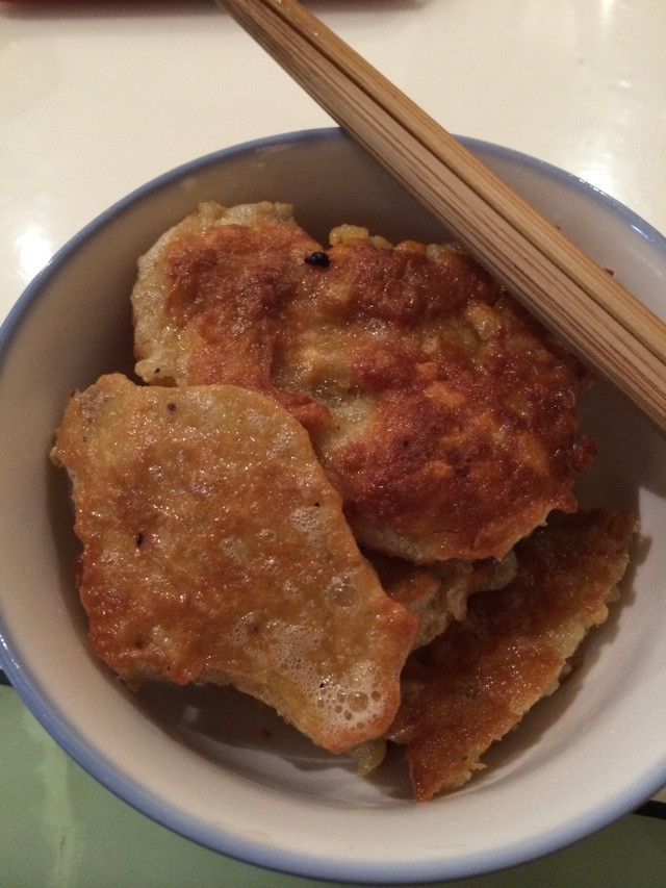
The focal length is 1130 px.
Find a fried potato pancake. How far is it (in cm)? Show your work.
Pixel: (376, 372)
Endpoints: (157, 244), (572, 497)
Apparent span = √((572 − 157)² + (497 − 244)²) = 486 px
True span ≈ 10.2 cm
Distance = focal length × true span ÷ apparent span = 1130 × 10.2 ÷ 486 = 23.7 cm
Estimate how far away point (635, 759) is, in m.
0.204
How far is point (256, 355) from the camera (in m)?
0.234
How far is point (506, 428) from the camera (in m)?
0.229
